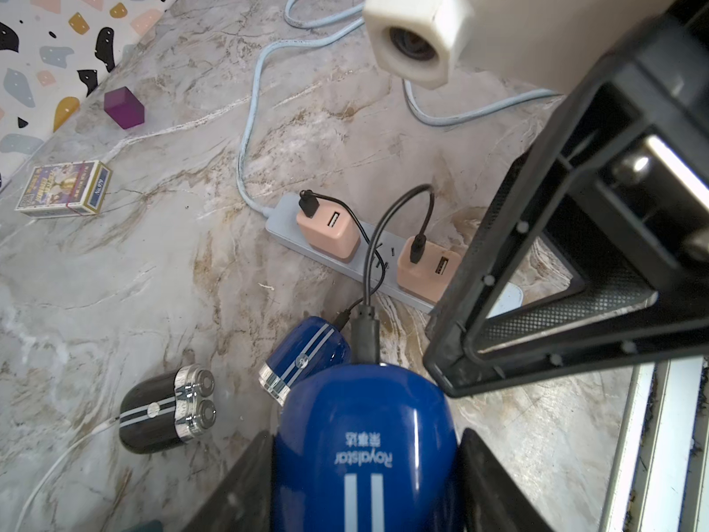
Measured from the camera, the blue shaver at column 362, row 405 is 0.079m away.
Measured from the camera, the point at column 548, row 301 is 0.114m away.
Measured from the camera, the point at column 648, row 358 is 0.066m away.
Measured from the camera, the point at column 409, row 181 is 0.310m away.
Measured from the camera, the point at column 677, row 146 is 0.056m away.
